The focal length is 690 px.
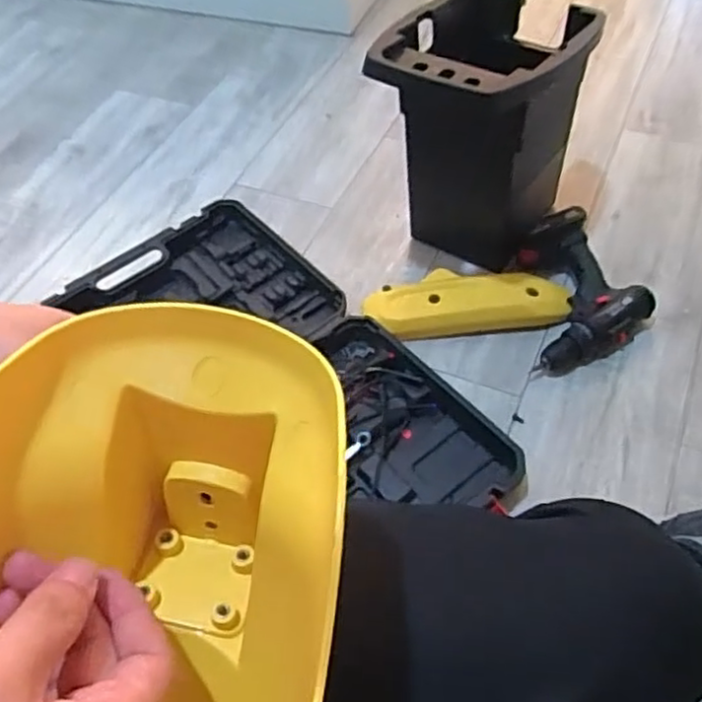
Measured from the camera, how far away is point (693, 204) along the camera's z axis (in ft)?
3.661

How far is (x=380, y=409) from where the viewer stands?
2.980ft

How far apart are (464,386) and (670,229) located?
441mm

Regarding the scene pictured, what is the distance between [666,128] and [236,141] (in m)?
0.788

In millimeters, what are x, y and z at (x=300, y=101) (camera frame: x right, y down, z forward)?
(-100, -491, 1352)

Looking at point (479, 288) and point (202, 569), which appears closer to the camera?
point (202, 569)

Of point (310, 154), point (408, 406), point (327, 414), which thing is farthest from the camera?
point (310, 154)

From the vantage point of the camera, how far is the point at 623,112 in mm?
1283

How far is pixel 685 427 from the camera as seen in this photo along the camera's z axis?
878mm

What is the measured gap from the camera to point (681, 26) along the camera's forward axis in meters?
1.441

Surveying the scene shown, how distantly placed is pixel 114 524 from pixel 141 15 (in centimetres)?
162.5

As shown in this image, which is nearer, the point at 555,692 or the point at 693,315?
the point at 555,692

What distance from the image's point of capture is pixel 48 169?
1.306m

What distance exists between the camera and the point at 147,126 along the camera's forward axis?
4.409 feet

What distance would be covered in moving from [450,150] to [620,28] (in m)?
0.842

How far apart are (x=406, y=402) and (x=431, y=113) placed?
0.365m

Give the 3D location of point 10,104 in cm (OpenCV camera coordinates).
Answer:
(-72.7, -52.7, 147.1)

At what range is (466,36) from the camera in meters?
0.984

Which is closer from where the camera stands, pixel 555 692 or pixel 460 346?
pixel 555 692

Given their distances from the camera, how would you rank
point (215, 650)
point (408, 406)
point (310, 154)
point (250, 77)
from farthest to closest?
point (250, 77) → point (310, 154) → point (408, 406) → point (215, 650)

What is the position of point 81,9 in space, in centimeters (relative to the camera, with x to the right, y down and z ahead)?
(-64.4, -81.6, 164.6)

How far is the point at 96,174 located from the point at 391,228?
57.1 centimetres

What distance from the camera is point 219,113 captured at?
4.574 ft
